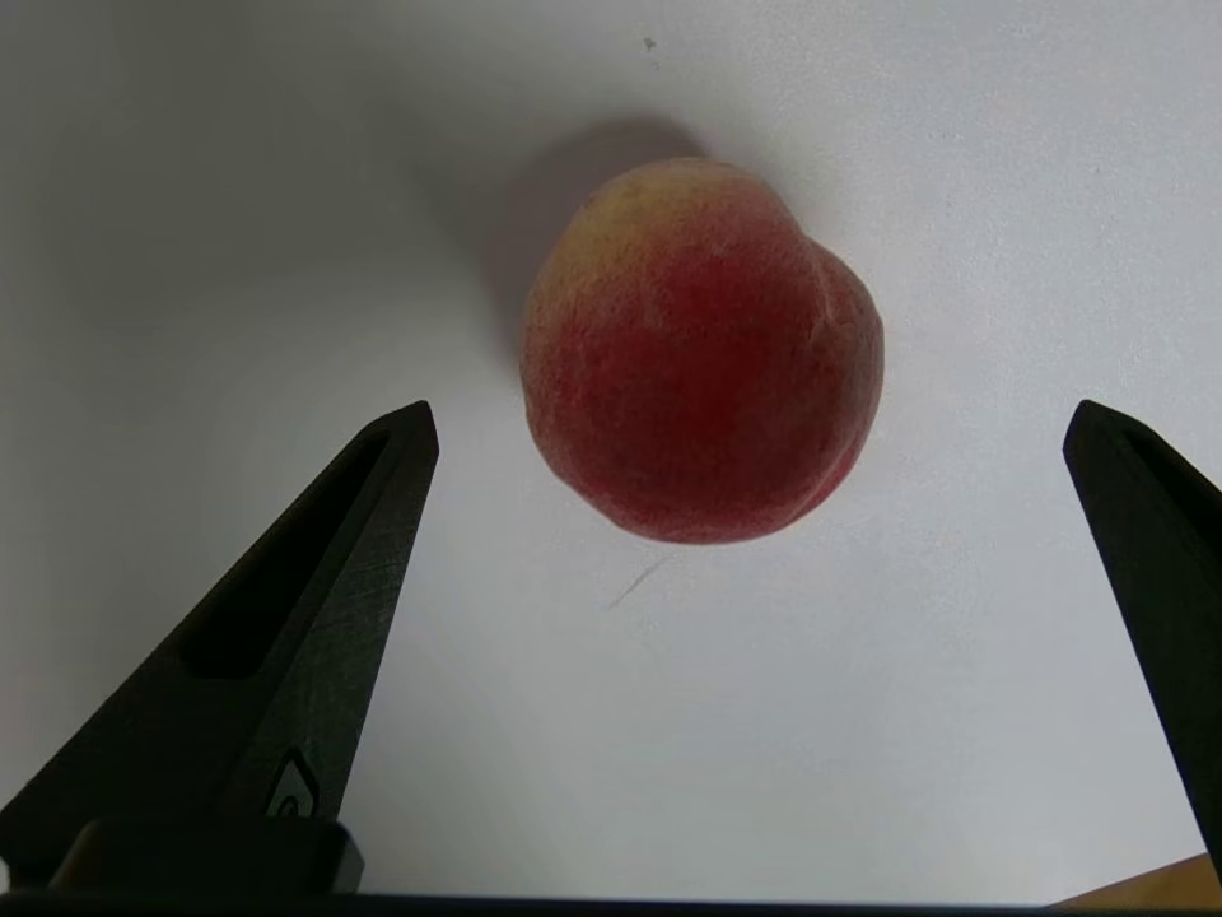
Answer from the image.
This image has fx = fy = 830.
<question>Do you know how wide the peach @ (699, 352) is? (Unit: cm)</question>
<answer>About 6.9 cm.</answer>
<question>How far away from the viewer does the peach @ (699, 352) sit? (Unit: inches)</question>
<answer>About 5.1 in.</answer>
